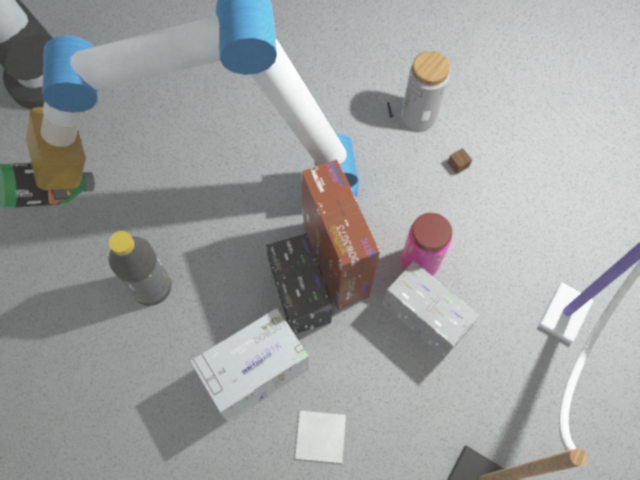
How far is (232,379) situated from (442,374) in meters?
0.319

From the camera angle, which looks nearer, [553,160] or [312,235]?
[312,235]

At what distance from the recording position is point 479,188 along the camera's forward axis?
114.8 cm

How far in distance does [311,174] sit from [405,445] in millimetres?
414

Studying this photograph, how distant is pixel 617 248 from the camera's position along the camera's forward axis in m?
1.107

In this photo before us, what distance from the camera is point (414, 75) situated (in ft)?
3.511

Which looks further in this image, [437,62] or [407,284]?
[437,62]

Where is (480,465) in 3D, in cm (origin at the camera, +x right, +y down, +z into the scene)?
(22.7, 31.9, 96.1)

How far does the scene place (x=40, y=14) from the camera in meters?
1.285

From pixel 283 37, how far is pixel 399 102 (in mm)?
254

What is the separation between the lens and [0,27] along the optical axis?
40.70 inches

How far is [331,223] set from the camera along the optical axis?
2.977 ft

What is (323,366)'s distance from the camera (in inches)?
40.53

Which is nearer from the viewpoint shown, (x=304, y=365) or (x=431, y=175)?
(x=304, y=365)

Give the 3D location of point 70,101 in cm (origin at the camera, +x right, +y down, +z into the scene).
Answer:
(-30.7, -17.0, 83.6)

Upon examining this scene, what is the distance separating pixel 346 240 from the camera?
89.8 cm

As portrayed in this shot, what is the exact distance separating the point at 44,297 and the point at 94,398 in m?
0.185
